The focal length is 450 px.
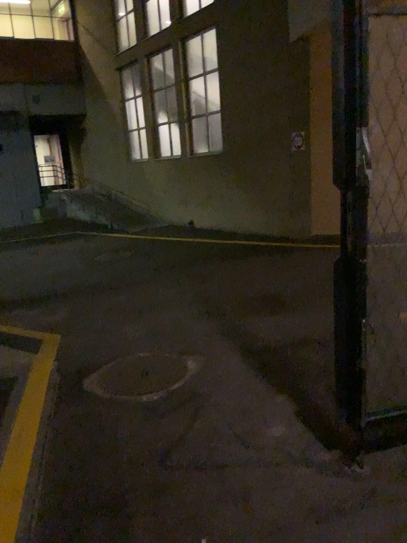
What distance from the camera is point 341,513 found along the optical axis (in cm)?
191

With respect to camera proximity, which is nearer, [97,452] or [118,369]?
[97,452]

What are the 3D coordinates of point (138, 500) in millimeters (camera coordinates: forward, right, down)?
(2072, -298, 1079)

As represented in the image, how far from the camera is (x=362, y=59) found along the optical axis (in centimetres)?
183

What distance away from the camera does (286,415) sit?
272cm

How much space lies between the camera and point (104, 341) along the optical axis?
421cm

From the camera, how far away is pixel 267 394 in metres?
2.99

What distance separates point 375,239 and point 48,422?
2179mm

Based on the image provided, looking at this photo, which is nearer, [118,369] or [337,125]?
[337,125]

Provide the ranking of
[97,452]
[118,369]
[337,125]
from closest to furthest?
[337,125] < [97,452] < [118,369]

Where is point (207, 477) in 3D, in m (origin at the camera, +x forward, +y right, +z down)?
(2.19, 0.03, 1.03)

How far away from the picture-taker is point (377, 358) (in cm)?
209

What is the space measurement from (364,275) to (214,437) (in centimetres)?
124

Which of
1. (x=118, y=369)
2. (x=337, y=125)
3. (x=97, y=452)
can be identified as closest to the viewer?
(x=337, y=125)

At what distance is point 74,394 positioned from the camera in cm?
318

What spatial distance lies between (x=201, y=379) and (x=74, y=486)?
1237 millimetres

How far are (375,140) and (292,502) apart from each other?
5.27 ft

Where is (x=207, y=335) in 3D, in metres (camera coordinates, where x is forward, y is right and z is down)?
(4.16, 0.05, 0.64)

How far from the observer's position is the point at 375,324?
6.73 feet

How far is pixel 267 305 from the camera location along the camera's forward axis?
196 inches

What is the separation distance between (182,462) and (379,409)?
1018 millimetres

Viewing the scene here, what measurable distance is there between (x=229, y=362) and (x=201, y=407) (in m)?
0.70
